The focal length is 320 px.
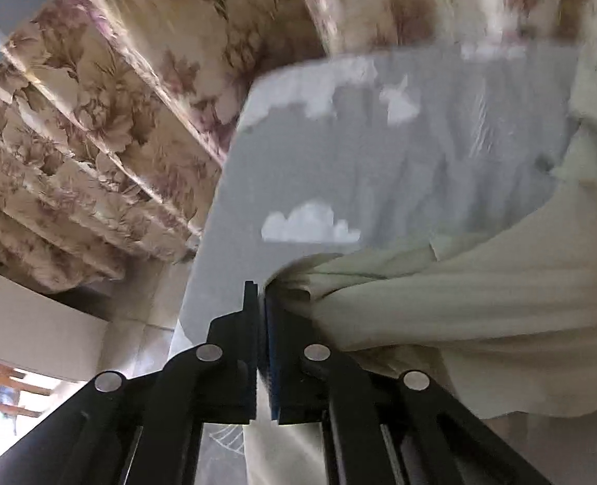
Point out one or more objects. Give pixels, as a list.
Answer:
- large cream garment (488,310)

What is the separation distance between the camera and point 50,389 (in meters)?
1.188

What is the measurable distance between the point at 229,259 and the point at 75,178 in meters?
0.718

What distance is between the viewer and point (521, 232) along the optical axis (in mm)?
145

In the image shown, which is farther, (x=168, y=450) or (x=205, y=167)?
(x=205, y=167)

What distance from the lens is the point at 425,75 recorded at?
26.5 cm

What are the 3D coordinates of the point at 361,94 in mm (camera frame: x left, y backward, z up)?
(-64, -281, 140)

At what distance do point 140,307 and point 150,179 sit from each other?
2.747ft

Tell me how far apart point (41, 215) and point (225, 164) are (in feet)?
3.280

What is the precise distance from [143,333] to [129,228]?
45.6 cm

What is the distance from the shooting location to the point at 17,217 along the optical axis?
2.581ft

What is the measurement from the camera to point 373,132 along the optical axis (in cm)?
25.8

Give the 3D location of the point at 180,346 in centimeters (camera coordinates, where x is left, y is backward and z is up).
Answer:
(9.1, -23.4, -8.5)

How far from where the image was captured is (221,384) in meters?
0.071

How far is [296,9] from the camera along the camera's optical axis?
35.8cm

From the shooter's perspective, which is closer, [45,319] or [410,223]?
[410,223]

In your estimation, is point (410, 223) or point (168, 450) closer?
point (168, 450)

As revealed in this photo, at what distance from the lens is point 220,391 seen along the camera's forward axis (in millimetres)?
69
